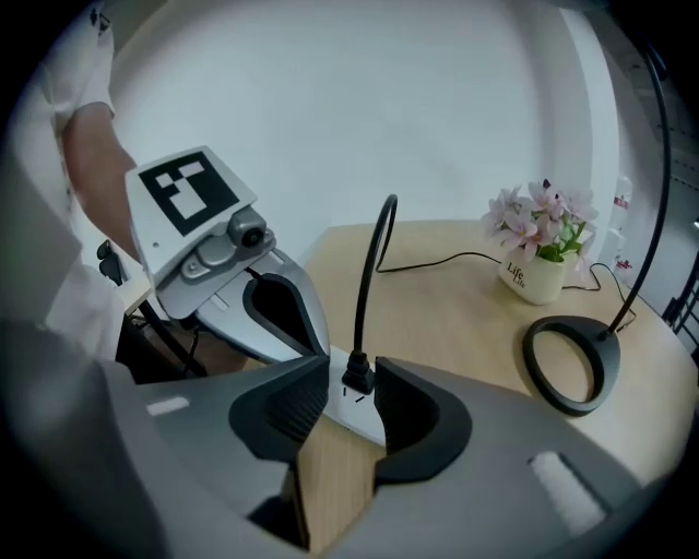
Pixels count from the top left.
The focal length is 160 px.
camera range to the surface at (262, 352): 9.5 cm
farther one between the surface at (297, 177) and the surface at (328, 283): the surface at (297, 177)
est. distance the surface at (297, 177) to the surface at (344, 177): 18.2 cm
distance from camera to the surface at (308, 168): 54.5 cm
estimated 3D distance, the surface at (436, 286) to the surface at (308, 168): 59.3 cm
